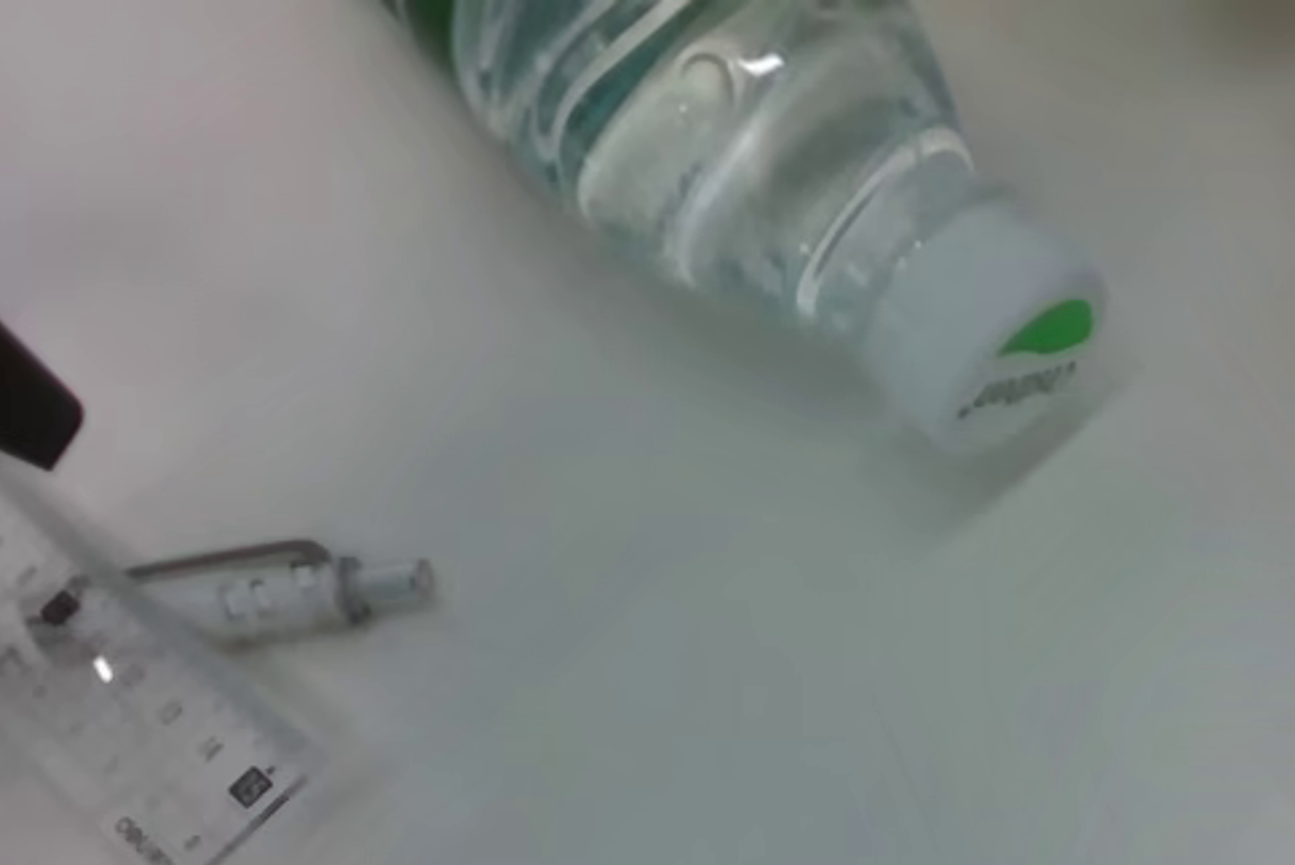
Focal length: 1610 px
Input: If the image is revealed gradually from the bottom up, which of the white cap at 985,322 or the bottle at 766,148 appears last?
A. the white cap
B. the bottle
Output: B
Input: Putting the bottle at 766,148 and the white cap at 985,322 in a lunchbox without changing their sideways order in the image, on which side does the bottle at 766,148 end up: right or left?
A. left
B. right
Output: A
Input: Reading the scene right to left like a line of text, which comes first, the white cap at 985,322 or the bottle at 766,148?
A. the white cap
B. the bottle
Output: A
